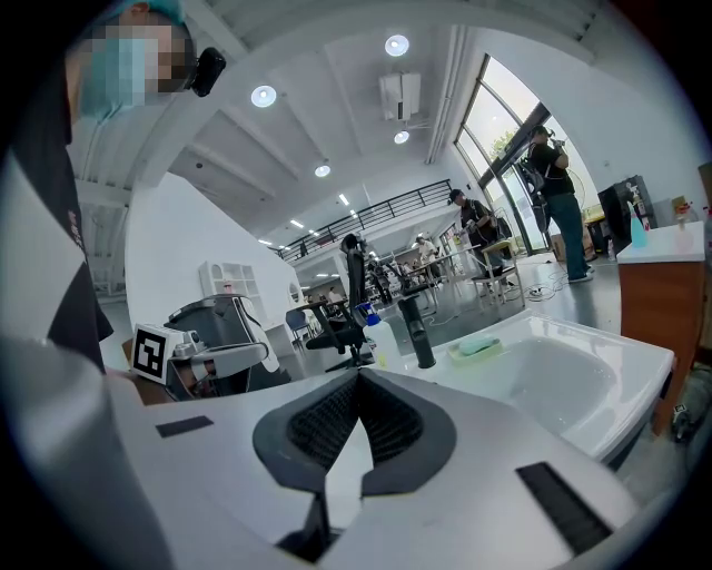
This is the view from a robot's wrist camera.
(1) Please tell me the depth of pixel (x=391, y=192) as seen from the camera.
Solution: 601 centimetres
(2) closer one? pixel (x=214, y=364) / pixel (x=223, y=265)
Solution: Pixel (x=214, y=364)
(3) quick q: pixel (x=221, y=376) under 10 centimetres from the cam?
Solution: No
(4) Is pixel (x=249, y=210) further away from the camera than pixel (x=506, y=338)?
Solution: Yes
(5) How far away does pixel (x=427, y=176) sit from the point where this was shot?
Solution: 571 centimetres
